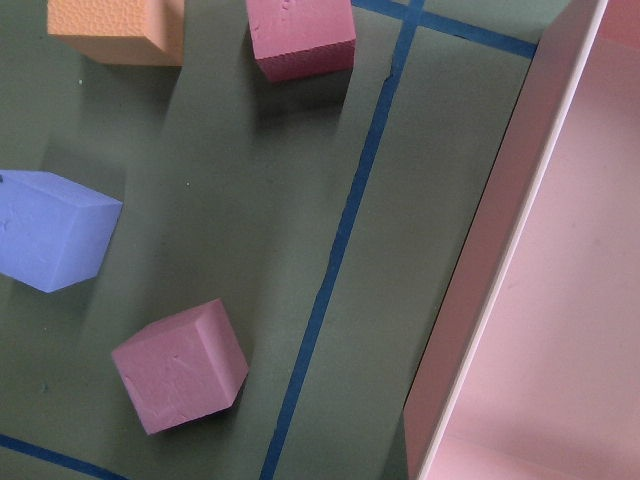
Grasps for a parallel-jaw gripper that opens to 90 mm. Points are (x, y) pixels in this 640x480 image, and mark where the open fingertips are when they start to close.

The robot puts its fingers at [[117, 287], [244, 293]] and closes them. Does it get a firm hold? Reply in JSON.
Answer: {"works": false, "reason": "slips"}

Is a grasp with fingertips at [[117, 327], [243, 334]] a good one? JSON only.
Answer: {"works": true}

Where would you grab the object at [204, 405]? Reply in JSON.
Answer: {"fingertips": [[169, 302], [211, 417]]}

